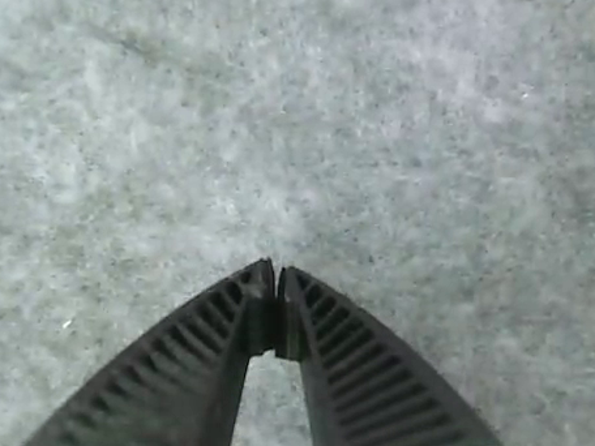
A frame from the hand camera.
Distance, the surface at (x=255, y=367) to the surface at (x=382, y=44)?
approx 8.1 centimetres

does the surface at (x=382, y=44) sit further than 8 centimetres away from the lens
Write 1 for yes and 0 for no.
1

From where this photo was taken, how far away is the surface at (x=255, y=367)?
It's about 13.7 centimetres away.

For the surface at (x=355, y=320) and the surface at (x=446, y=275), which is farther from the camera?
The surface at (x=446, y=275) is the more distant one.

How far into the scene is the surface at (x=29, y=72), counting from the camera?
Estimated at 14.2 centimetres.

